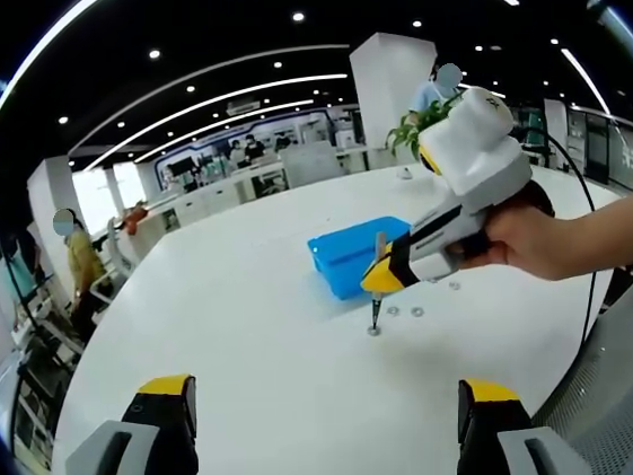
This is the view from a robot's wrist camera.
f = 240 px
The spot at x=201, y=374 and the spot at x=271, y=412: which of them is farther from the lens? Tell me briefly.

The more distant is the spot at x=201, y=374.

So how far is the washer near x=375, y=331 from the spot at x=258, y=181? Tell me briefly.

185.2 inches or so.

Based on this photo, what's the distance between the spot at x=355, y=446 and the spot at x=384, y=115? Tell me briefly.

They're about 137.0 inches apart.

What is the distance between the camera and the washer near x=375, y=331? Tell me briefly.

That's 10.0 inches.

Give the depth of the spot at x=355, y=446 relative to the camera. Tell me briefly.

Looks like 5.4 inches.

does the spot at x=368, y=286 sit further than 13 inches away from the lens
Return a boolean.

false

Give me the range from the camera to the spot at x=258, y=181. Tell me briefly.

I'd estimate 181.8 inches.

